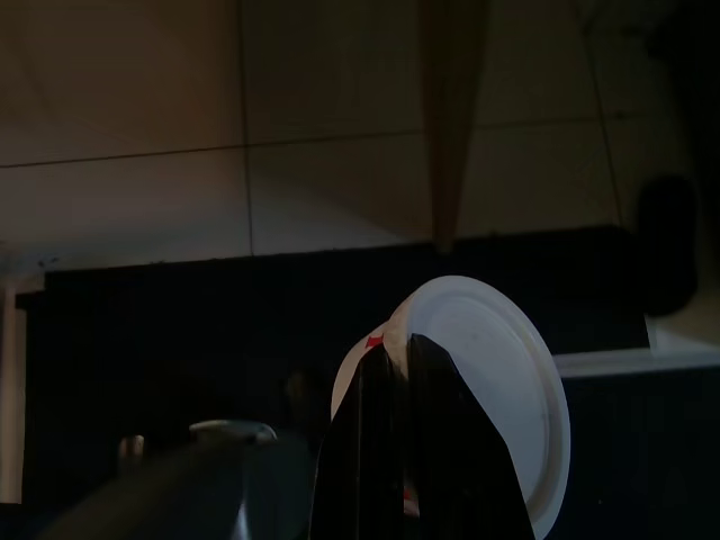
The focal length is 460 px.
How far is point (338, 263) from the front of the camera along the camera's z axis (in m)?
0.696

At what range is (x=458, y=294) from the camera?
14.1cm

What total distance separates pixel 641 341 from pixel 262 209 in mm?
601

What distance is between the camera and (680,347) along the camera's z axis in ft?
2.202

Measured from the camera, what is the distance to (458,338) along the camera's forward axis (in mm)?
138

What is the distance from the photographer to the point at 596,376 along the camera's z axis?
2.171 feet

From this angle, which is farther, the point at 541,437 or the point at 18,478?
the point at 18,478

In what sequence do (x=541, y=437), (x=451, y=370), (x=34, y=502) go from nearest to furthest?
(x=451, y=370) → (x=541, y=437) → (x=34, y=502)

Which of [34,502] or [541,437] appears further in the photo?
[34,502]

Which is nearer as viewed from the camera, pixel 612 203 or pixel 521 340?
pixel 521 340

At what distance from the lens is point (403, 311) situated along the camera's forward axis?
11.8 cm

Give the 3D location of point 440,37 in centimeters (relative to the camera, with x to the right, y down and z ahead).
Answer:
(5.7, -16.2, 32.7)

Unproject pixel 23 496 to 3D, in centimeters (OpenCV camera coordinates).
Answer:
(-46.3, 31.9, 63.3)

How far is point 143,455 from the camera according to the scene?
636 mm

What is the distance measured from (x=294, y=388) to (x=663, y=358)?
53.9cm

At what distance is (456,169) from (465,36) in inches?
6.31

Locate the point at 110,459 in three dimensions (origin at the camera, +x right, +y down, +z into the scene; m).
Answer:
(-0.350, 0.273, 0.641)

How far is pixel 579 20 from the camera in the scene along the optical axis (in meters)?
0.766

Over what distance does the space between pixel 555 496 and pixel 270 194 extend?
64.8 cm

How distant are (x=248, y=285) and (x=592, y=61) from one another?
668 millimetres

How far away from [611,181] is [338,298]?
1.524 feet

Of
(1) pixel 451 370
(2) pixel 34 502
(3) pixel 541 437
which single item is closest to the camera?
(1) pixel 451 370

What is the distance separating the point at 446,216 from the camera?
0.560m
